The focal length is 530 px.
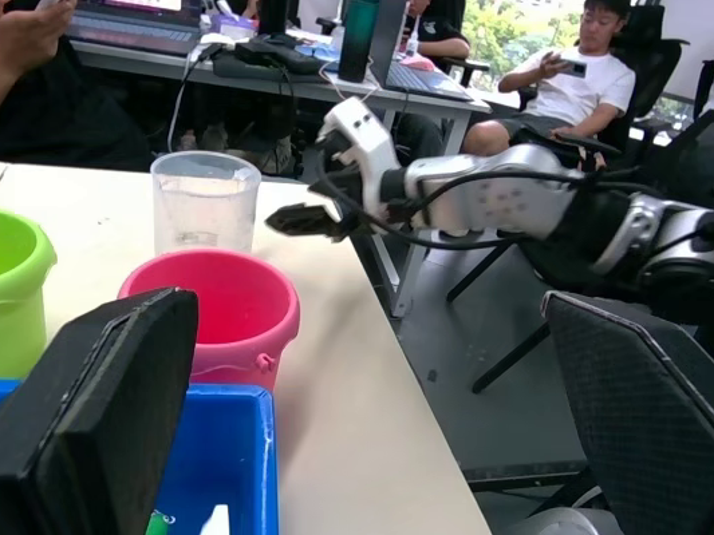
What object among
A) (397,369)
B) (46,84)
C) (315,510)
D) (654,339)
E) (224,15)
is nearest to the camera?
(654,339)

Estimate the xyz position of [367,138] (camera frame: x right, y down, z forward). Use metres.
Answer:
(0.008, -0.101, 0.415)

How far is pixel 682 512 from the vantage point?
0.06 meters

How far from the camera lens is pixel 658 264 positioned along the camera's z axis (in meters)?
0.37

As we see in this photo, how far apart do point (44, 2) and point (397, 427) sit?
80.5cm

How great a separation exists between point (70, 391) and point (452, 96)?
3.981 ft

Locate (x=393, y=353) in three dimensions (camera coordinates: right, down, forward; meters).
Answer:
(0.029, 0.071, 0.430)

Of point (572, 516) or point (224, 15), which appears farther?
point (224, 15)

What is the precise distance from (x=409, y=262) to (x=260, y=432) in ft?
4.18

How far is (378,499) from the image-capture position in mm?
321

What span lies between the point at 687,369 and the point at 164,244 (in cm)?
41.5

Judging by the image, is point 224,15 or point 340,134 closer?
point 340,134

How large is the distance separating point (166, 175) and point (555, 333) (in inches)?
15.28

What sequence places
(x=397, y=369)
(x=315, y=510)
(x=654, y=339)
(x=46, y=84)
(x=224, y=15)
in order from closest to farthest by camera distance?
(x=654, y=339) → (x=315, y=510) → (x=397, y=369) → (x=46, y=84) → (x=224, y=15)

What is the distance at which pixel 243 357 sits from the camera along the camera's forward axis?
28.4 cm

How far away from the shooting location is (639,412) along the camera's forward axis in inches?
2.80

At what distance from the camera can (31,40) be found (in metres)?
0.79

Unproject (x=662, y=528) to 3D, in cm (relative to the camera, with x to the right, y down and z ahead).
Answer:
(4.0, 3.4, 6.7)

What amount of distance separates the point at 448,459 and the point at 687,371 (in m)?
0.32

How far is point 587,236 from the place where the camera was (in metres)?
0.39

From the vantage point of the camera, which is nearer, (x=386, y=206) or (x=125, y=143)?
(x=386, y=206)

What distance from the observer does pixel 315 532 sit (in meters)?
0.29

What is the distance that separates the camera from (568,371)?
9.3 cm
